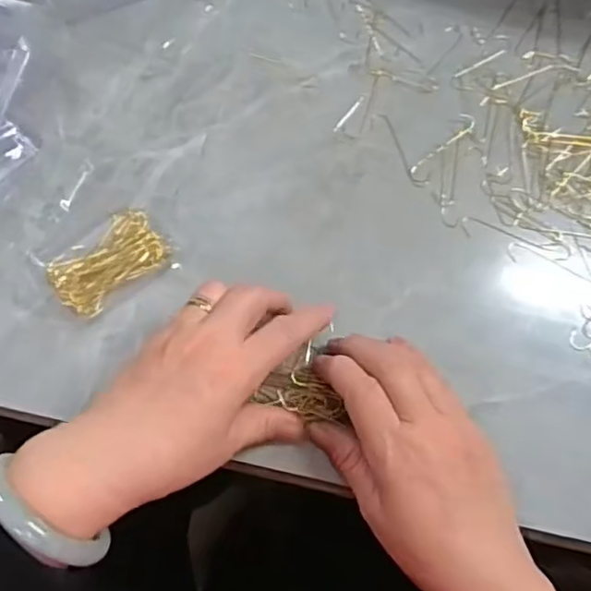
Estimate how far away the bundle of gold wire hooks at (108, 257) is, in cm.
38.6
